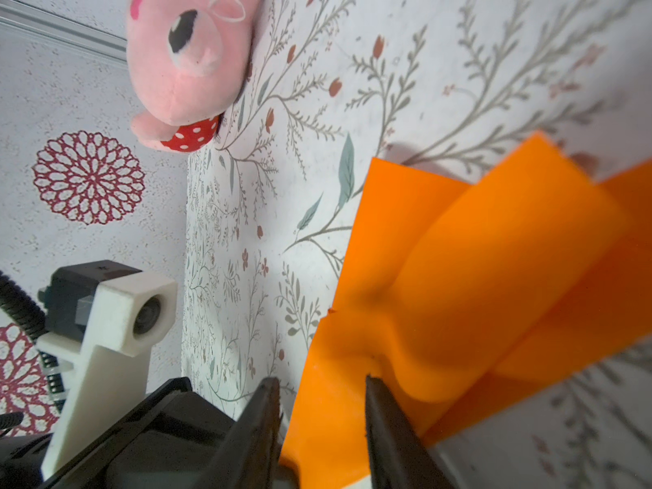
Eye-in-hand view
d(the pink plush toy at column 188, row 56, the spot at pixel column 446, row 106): 17.7 centimetres.
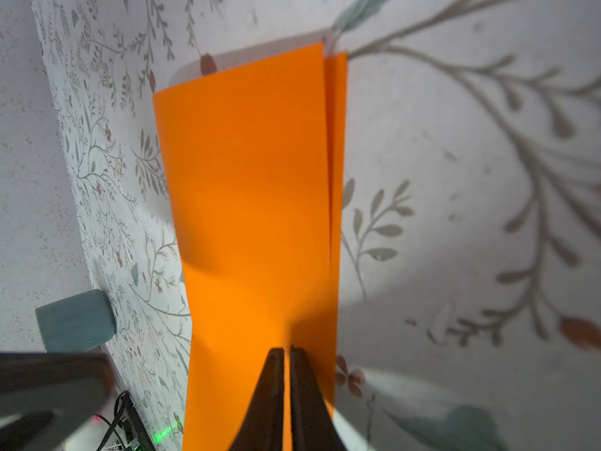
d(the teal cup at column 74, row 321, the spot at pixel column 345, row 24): 43.8 centimetres.
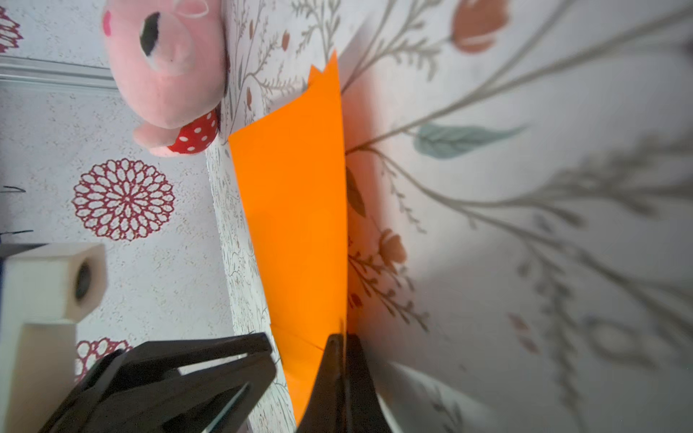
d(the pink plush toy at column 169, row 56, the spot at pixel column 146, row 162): 50.8 centimetres.
